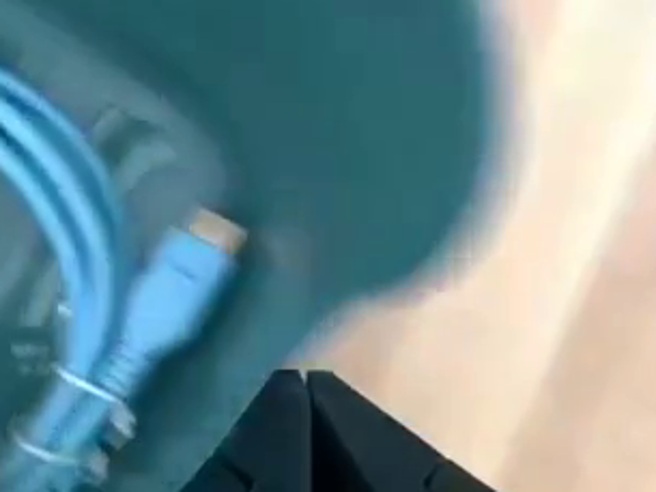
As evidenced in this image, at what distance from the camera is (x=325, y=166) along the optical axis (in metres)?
0.21

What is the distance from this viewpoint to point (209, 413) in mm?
197

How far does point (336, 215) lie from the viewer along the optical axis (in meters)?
0.21

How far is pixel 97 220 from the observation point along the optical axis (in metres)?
0.18

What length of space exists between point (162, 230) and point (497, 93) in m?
0.11

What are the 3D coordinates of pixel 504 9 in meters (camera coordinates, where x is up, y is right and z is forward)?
(0.073, 0.054, 0.228)

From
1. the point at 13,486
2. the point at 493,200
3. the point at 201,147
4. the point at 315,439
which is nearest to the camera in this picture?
the point at 315,439

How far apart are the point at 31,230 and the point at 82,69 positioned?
0.161ft

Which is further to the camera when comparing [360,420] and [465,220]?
[465,220]

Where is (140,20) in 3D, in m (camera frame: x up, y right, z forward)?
(0.065, -0.054, 0.198)

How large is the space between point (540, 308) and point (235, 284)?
0.310 ft

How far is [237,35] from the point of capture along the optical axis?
204mm

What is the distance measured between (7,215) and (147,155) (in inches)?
1.70

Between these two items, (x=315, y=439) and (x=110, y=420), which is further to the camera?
(x=110, y=420)

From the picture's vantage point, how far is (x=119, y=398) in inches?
7.23

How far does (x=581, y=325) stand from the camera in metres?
0.23

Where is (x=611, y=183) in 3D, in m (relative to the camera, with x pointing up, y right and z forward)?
(0.019, 0.088, 0.232)

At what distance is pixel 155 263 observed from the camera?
0.19 m

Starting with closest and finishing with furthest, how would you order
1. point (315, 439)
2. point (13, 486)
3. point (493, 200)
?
point (315, 439), point (13, 486), point (493, 200)

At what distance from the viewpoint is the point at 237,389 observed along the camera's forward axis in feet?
0.65

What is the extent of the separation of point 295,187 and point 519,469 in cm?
10.9

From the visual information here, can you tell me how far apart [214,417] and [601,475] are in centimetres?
12.1

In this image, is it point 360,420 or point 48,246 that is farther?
point 48,246
